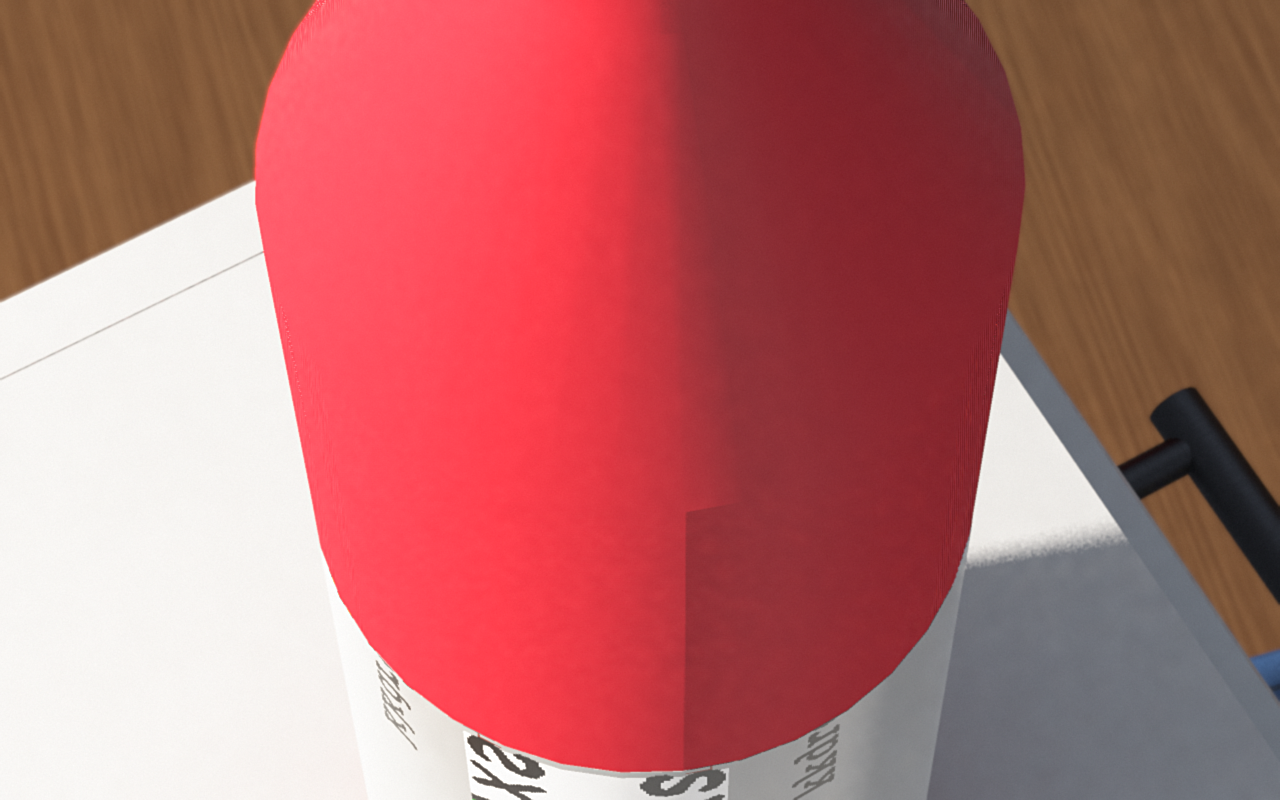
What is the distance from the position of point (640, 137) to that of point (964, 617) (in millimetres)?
288

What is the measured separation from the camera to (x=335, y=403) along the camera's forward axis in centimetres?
43.2

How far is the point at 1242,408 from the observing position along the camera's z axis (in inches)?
82.03

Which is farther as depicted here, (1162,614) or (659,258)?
(1162,614)

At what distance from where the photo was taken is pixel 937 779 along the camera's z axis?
0.653m

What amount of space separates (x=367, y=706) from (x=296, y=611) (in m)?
0.144

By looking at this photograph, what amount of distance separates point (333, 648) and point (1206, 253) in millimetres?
1512

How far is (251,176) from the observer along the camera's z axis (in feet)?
7.064

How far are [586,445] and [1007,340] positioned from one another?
304 mm

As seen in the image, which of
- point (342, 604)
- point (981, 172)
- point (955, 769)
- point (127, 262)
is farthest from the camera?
point (127, 262)

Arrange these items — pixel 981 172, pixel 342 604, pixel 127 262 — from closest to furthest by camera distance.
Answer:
1. pixel 981 172
2. pixel 342 604
3. pixel 127 262

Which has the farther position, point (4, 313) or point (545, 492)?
point (4, 313)

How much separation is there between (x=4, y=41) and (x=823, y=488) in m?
1.823

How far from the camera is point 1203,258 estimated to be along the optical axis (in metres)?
2.125

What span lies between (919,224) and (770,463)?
3.1 cm

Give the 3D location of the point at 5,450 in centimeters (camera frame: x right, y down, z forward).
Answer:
(-11.3, 0.9, 68.2)

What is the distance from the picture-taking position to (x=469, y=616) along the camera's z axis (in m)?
0.457

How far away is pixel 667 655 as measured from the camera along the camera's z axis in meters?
0.455

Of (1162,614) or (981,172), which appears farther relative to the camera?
(1162,614)

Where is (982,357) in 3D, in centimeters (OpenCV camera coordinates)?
(3.9, -0.5, 43.8)

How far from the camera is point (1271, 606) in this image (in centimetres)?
203.1

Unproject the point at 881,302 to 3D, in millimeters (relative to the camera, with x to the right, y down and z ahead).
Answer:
(26, -11, 415)

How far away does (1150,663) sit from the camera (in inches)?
26.08
